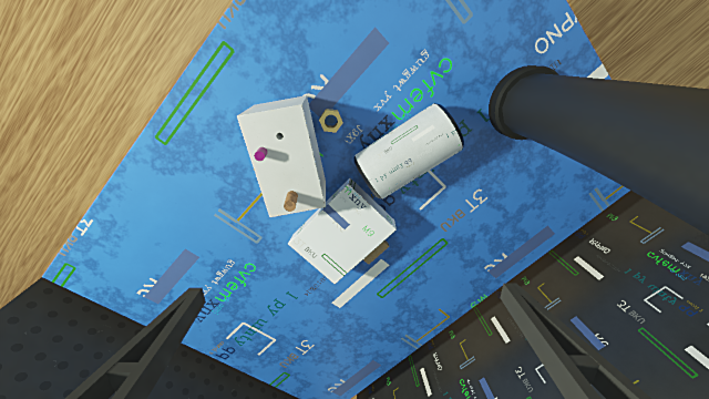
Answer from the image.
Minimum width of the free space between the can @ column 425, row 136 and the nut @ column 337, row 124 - 1.5 inches
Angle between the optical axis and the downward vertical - 26 deg
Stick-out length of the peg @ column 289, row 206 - 1.1 inches
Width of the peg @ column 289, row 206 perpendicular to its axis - 0.5 inches
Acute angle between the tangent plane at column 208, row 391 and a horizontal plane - 90 deg
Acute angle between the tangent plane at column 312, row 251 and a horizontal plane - 11 deg
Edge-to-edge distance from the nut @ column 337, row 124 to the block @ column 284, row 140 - 0.4 inches
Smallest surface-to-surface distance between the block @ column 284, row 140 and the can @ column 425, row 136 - 1.7 inches
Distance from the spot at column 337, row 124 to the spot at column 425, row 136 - 4.3 inches
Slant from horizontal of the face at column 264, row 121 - 0 deg
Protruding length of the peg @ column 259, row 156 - 0.6 inches
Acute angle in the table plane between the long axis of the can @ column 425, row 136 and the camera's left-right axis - 33 deg
